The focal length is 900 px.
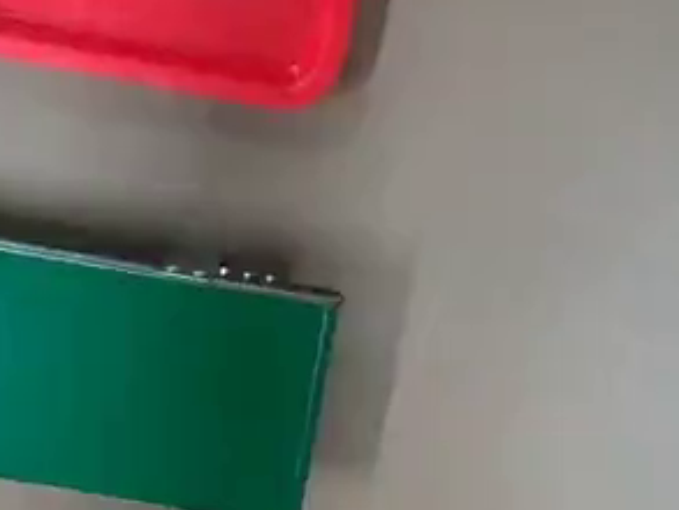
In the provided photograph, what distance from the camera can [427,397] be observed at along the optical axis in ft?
2.082

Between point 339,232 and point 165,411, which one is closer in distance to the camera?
point 165,411

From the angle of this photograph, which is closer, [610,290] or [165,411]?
[165,411]

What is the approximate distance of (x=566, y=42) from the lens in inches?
22.98

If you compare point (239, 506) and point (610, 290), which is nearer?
point (239, 506)

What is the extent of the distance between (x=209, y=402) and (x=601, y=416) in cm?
27.9

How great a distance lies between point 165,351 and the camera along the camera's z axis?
1.820 feet

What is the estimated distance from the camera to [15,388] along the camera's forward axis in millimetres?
560

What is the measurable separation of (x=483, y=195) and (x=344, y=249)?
10.0 cm

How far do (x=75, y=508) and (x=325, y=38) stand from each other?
0.381 meters

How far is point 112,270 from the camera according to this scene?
0.544 m

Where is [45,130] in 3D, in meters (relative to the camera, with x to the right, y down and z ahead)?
(-0.195, -0.082, 0.595)

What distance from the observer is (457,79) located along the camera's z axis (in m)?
0.589

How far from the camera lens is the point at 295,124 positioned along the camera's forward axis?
59.4 centimetres

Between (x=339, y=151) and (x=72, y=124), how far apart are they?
177 mm

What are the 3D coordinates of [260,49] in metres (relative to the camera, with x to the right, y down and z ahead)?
(-0.051, -0.132, 0.580)

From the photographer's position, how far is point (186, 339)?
1.815 feet

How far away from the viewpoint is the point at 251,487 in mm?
574

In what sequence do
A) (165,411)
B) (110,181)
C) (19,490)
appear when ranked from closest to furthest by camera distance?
(165,411) < (110,181) < (19,490)

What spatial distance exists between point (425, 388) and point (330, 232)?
130 mm

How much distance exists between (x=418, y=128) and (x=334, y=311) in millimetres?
137

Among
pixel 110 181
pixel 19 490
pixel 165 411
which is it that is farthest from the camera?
pixel 19 490

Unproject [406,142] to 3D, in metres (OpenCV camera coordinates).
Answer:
(0.045, -0.074, 0.597)
